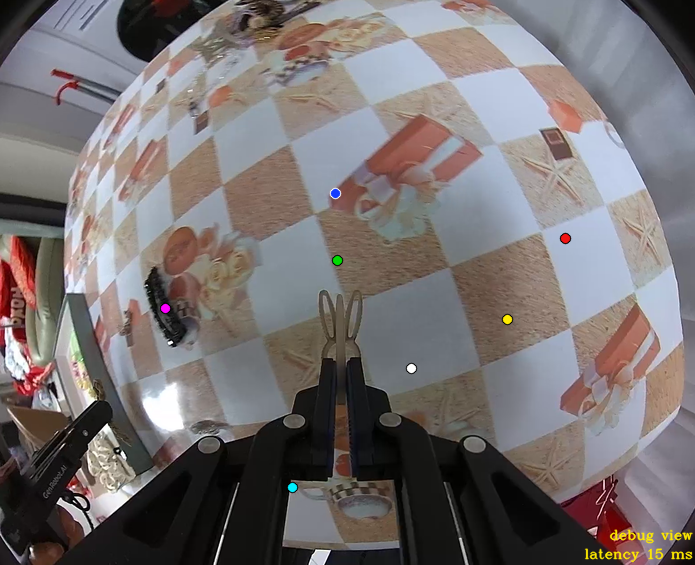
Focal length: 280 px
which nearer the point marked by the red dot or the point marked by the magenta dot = point marked by the red dot
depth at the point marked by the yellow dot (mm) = 146
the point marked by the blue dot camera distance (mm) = 179
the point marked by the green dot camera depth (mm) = 176
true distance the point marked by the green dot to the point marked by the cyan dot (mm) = 185
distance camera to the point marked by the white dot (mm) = 161
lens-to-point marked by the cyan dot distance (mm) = 176
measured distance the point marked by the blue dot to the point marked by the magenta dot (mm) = 179
